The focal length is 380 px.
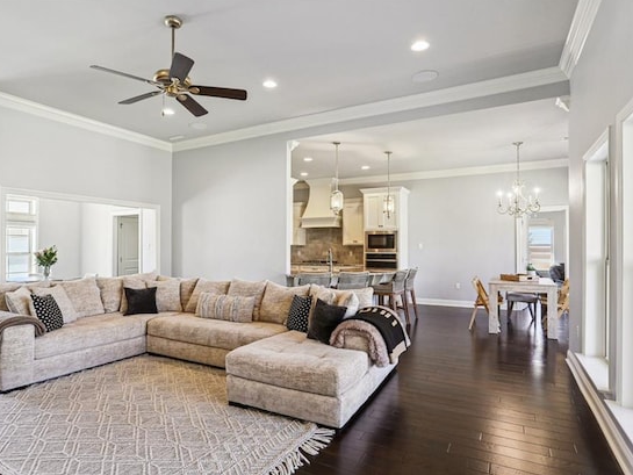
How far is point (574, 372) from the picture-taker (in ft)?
12.8

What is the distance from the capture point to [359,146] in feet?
21.8

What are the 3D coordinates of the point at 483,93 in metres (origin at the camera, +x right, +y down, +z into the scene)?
(1.97, -1.71, 4.65)

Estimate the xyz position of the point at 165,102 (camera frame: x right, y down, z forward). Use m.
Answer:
(-2.03, -1.81, 5.07)

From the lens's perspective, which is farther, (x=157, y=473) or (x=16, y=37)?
(x=16, y=37)

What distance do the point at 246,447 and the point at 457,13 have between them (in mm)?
3641

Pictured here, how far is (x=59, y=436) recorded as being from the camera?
2547 millimetres

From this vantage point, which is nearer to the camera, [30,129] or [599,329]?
[599,329]

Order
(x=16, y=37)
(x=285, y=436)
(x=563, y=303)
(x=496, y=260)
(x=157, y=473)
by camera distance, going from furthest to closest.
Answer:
(x=496, y=260), (x=563, y=303), (x=16, y=37), (x=285, y=436), (x=157, y=473)

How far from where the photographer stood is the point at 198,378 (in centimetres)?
371

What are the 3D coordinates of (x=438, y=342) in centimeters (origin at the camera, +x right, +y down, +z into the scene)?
(166, 143, 531)

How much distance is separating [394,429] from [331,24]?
10.8 ft

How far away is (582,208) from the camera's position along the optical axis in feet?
12.2

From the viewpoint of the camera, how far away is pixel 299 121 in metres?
5.82

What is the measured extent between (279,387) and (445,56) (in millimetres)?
3497

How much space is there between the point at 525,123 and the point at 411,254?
4193 millimetres

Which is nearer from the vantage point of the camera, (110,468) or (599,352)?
(110,468)

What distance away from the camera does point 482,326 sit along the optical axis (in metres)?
6.33

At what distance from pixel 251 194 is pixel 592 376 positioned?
16.2 feet

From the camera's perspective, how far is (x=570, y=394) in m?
3.45

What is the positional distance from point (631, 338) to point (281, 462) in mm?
2242

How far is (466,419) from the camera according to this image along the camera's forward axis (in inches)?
116

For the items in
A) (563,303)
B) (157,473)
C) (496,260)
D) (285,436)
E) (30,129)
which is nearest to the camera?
(157,473)
